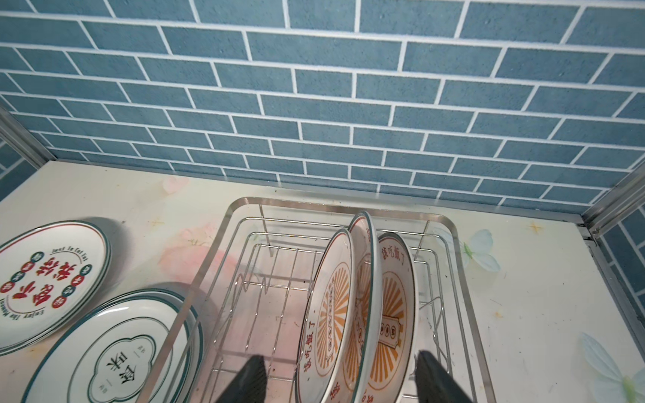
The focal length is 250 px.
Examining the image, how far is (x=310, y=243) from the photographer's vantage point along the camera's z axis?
44.8 cm

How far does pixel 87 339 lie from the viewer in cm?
34.1

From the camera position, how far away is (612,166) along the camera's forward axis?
1.325ft

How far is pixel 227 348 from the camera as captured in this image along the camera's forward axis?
344 millimetres

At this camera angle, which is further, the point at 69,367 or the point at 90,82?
the point at 90,82

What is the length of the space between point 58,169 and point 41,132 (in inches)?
3.12

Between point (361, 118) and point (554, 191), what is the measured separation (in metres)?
0.39

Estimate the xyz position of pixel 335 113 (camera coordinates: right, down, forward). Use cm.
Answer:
(2.5, -13.5, 43.2)

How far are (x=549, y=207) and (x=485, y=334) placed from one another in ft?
1.05

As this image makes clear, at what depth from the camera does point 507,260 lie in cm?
40.7

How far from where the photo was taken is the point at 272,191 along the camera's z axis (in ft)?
1.75

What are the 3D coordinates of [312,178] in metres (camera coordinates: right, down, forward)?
(-0.018, -0.043, 0.552)

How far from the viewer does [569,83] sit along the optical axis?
33.5cm

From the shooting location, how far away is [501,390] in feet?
0.96

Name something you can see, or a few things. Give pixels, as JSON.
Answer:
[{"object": "dish rack", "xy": [242, 207]}]

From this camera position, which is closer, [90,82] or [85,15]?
[85,15]

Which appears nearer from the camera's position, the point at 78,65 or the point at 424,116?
the point at 424,116

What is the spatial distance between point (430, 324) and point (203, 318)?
33.4cm
